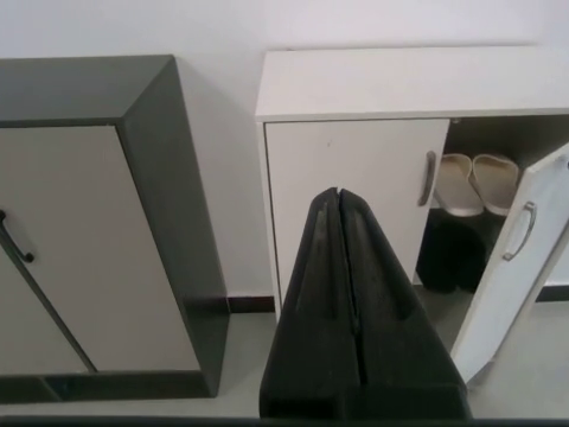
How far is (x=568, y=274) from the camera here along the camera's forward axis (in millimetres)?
1106

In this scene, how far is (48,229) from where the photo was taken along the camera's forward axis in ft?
2.08

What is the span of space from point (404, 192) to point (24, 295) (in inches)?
27.40

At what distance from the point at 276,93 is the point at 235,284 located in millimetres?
683

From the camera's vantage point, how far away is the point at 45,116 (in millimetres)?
526

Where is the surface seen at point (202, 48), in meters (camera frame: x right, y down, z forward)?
(-0.148, -0.297, 0.719)

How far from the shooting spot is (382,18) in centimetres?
68.1

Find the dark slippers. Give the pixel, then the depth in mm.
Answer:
(446, 252), 806 mm

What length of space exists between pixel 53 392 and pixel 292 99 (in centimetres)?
92.9

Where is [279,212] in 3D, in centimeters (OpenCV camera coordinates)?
(-0.8, -0.1, 60.2)

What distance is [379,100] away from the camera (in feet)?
1.72

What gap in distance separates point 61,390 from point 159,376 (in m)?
0.27

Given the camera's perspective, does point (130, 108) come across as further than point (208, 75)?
No

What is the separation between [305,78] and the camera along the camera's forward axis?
598 mm

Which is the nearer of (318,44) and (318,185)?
(318,185)

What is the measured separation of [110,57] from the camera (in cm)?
72.9

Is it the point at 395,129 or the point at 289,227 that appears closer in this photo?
the point at 395,129

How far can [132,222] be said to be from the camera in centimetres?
61.6
